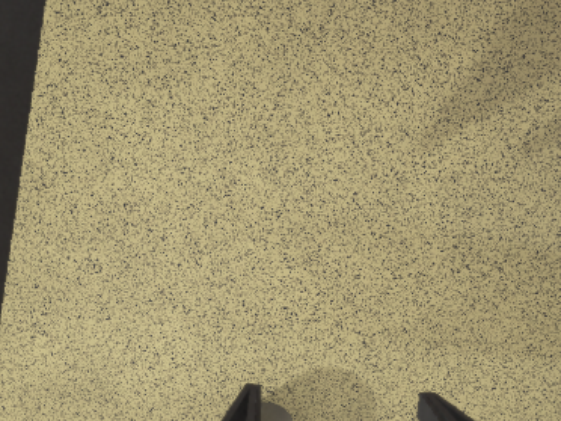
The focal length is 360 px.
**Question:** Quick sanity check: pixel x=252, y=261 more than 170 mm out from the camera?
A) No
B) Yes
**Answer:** B) Yes

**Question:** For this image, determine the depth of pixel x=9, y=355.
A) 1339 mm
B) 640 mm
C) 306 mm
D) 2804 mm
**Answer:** C) 306 mm

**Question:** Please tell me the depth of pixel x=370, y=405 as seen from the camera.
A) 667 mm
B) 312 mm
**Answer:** B) 312 mm

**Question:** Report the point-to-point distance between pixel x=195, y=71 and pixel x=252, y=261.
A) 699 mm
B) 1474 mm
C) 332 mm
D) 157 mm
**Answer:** D) 157 mm

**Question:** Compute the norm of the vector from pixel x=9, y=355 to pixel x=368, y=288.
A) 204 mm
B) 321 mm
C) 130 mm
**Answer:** B) 321 mm

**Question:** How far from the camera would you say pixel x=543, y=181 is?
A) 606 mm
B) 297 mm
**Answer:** B) 297 mm

